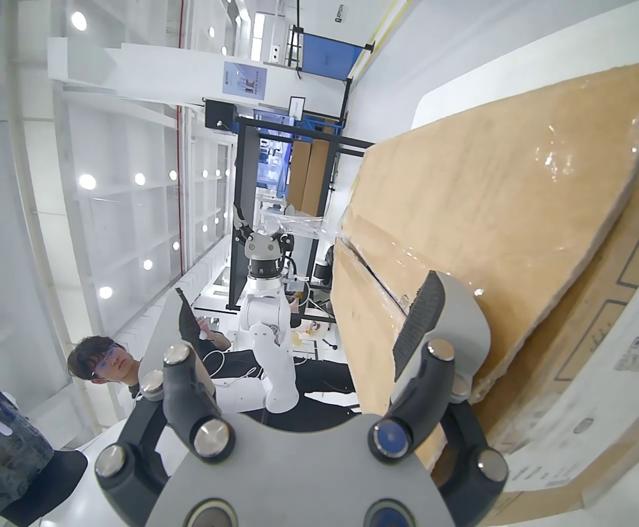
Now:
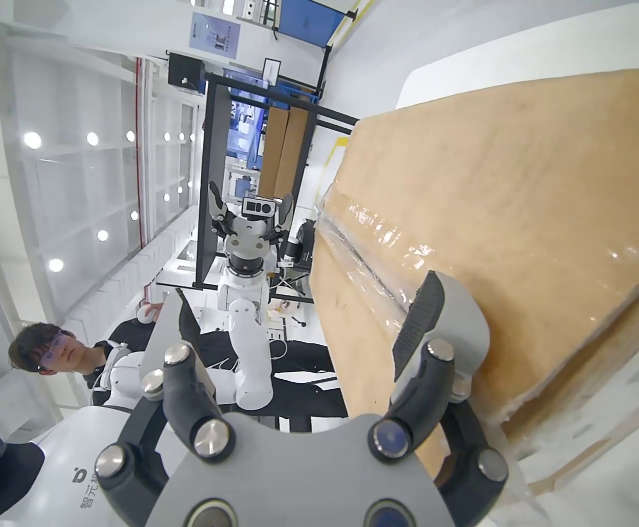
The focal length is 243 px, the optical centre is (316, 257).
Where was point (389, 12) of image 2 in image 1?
[404, 41]
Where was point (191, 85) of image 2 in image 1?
[225, 127]
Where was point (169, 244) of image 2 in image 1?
[207, 271]
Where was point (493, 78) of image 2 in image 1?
[497, 94]
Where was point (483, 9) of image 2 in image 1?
[495, 26]
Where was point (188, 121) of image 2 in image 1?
[224, 158]
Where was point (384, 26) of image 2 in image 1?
[400, 55]
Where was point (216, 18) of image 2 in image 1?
[245, 64]
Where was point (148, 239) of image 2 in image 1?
[188, 267]
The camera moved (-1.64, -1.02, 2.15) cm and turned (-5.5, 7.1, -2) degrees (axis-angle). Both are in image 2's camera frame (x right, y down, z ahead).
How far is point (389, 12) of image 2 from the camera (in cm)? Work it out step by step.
Same point in image 1: (404, 41)
Lens distortion: too large to triangulate
Depth by eye ≈ 206.6 cm
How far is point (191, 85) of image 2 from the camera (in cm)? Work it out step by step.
Same point in image 1: (225, 127)
Lens distortion: too large to triangulate
Depth by eye ≈ 344.7 cm
